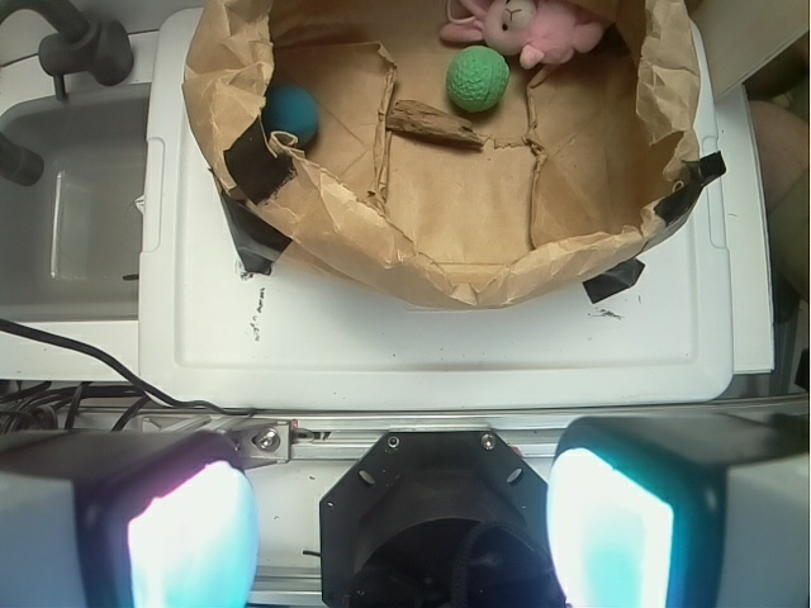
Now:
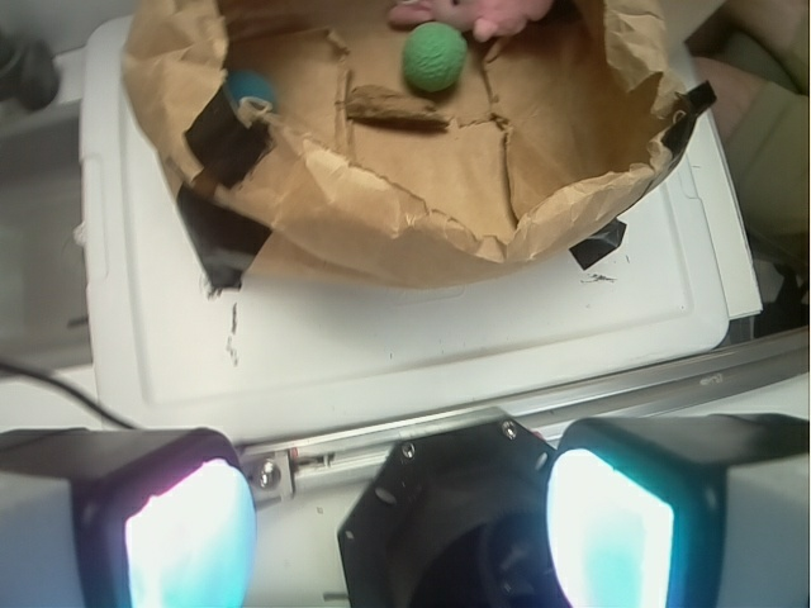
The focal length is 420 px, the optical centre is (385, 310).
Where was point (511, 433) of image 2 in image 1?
[488, 445]
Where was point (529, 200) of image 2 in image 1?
[548, 230]
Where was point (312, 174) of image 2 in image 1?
[324, 203]
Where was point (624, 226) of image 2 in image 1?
[642, 266]
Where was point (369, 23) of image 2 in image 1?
[422, 37]
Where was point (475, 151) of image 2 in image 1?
[505, 173]
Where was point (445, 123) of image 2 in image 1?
[480, 144]
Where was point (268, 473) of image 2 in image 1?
[269, 438]
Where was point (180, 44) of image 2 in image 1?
[233, 65]
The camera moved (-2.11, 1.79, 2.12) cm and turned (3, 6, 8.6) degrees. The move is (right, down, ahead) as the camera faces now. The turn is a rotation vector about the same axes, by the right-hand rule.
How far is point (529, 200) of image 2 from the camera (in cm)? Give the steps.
Match in image 1: (548, 230)
Lens distortion: small
Corrected for the turn = (548, 230) rotated by (-3, -6, -8.6) degrees = (487, 236)
Disparity in x = 487 - 529 = -42 px
Pixels from centre = 487 - 385 = 102 px
Depth = (focal length * move right - pixels from centre * move ahead) / disparity = (420 * (-2.11) - 102 * 2.12) / (-42) = (-886.2 - 216.24) / (-42) = -1102.44 / (-42) = 26.2 cm
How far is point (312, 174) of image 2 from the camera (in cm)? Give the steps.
Match in image 1: (324, 203)
Lens distortion: small
Corrected for the turn = (324, 203) rotated by (-3, -6, -8.6) degrees = (265, 238)
Disparity in y = 238 - 174 = 64 px
Pixels from centre = 238 - 310 = -72 px
Depth = (focal length * move down - pixels from centre * move ahead) / disparity = (420 * 1.79 - (-72) * 2.12) / 64 = (751.8 - (-152.64)) / 64 = 904.44 / 64 = 14.1 cm
